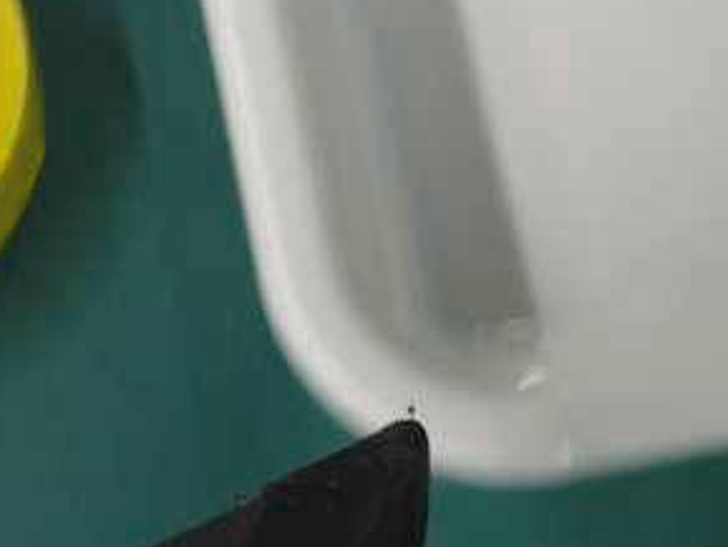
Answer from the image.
Q: For this photo, is the surface at 8,318 or the surface at 593,417 closer to the camera?
A: Looks like the surface at 593,417.
Q: what is distance of the surface at 96,414 to the camera
A: About 0.238 m from the camera.
Q: How much extra distance from the camera does the surface at 467,230 have compared with the surface at 265,16?
A: Estimated 0.039 m.
Q: Taking 0.09 m as the threshold, is the surface at 552,397 beyond it from the camera? (Y/N)
A: Y
Q: Find the distance between the surface at 671,384 and the surface at 8,318.
A: About 0.099 m.
Q: Based on this photo, what's the distance between the surface at 96,414 and the surface at 593,417?
A: Roughly 0.077 m in a straight line.
Q: Guess how far the surface at 671,384 is from the lens.
A: It's about 0.203 m away.
